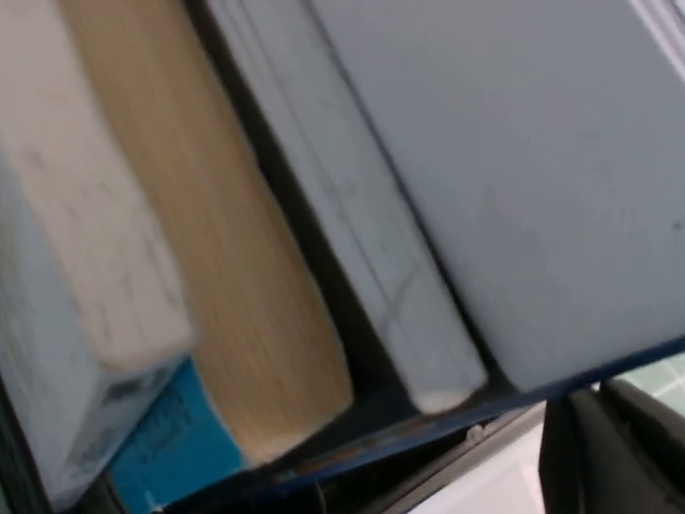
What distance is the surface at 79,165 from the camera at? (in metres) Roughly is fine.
0.09m.
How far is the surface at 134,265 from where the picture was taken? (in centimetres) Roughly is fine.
9cm.
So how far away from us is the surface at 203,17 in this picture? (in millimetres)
116mm.
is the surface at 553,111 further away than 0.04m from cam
Yes.
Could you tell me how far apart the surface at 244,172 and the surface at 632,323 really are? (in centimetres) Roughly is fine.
6cm.
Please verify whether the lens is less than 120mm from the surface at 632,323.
Yes.
